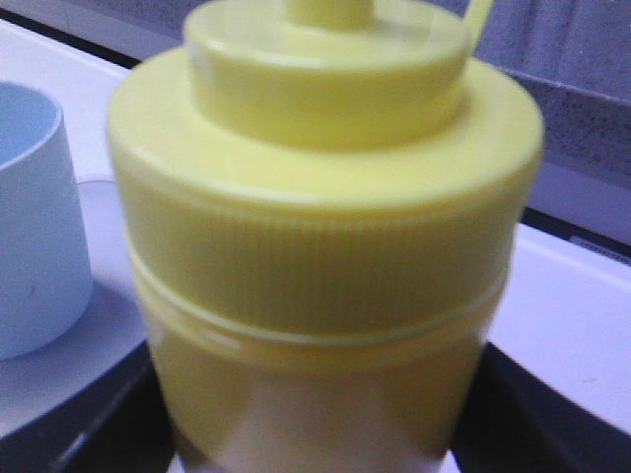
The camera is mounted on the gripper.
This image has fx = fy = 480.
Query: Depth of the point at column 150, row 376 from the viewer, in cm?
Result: 8.4 centimeters
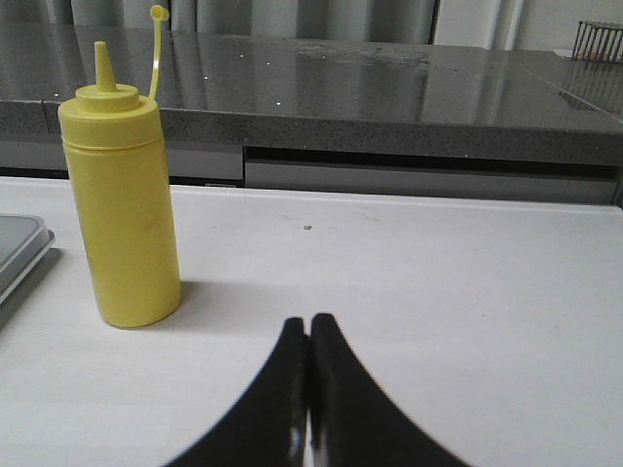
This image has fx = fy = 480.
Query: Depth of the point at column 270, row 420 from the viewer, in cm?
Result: 7.1 centimeters
